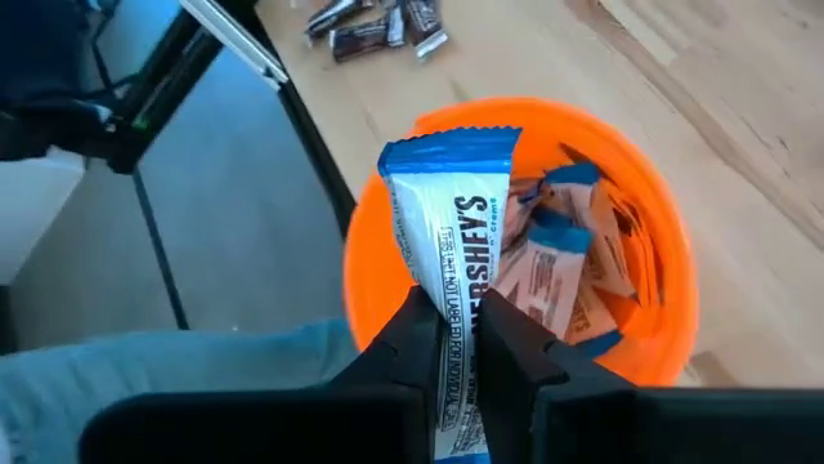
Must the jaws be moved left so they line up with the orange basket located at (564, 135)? No.
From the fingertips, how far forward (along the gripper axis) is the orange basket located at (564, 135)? Estimated 9.4 centimeters.
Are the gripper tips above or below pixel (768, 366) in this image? The gripper tips appear above pixel (768, 366) in the image.
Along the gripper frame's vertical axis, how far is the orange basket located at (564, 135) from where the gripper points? 3.1 centimeters up in the tool frame.
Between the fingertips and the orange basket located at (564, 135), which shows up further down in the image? In the image, the fingertips appear further down.
